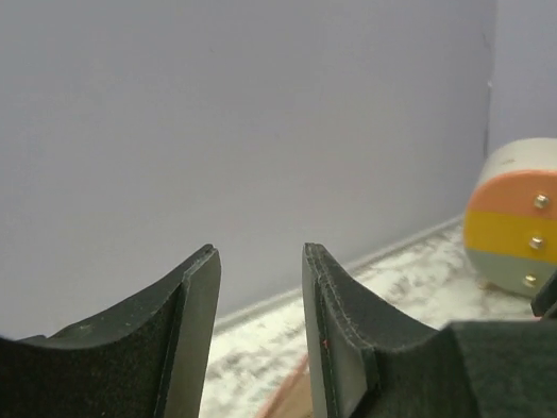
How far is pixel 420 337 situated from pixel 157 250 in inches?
27.25

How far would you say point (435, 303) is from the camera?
2.493ft

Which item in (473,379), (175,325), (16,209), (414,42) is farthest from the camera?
(414,42)

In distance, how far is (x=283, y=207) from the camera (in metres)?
0.795

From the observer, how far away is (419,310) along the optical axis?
29.65 inches

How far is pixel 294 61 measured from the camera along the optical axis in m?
0.694

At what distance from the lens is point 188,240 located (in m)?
0.736

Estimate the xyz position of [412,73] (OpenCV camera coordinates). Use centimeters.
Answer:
(26.3, -26.4, 80.6)

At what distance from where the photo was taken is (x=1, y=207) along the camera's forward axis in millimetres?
592

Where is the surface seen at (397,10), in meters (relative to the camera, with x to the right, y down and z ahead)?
(0.215, -0.360, 0.741)

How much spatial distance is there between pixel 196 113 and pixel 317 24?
252mm

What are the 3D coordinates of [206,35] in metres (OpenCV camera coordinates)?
(-0.108, -0.261, 0.621)

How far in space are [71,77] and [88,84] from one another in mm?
23

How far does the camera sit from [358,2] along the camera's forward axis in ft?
2.314

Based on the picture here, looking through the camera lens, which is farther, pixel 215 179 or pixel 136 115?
pixel 215 179

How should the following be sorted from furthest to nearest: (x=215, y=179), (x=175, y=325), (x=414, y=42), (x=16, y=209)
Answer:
(x=414, y=42)
(x=215, y=179)
(x=16, y=209)
(x=175, y=325)

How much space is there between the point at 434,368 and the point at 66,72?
2.098 ft

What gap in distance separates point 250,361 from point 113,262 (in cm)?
28.5

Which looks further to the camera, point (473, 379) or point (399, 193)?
point (399, 193)

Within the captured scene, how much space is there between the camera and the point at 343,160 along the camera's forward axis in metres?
0.813

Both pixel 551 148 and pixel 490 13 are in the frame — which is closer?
pixel 551 148

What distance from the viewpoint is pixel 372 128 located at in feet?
2.669

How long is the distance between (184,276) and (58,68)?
565mm
